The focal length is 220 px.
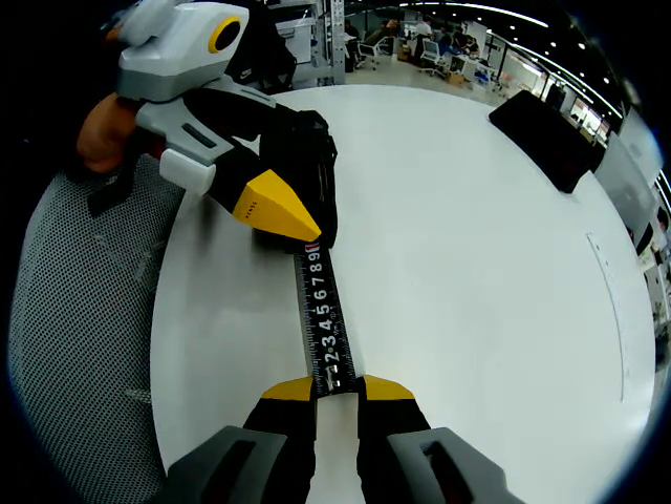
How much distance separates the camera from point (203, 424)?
0.344 ft

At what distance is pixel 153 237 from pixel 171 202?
5.4cm

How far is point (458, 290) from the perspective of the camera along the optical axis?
14.5cm

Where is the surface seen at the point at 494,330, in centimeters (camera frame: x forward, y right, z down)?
(13.0, 11.5, 4.8)

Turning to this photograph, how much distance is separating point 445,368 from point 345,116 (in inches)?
12.79

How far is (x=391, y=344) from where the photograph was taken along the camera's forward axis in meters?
0.132

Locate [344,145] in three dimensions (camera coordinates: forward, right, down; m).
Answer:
(0.218, 0.006, -0.132)

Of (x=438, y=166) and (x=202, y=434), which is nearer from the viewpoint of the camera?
(x=202, y=434)

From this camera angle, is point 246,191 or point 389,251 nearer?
point 246,191

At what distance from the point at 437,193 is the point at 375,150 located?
8.1cm

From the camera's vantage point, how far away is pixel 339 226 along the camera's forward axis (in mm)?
171

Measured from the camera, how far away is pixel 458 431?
0.101m

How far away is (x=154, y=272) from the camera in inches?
6.97

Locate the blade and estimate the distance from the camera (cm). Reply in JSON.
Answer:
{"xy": [323, 305], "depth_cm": 12.3}

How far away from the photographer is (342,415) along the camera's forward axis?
0.113m

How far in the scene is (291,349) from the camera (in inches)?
5.21

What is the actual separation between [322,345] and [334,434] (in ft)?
0.197

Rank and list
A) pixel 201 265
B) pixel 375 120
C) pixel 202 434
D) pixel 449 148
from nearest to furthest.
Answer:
pixel 202 434, pixel 201 265, pixel 449 148, pixel 375 120
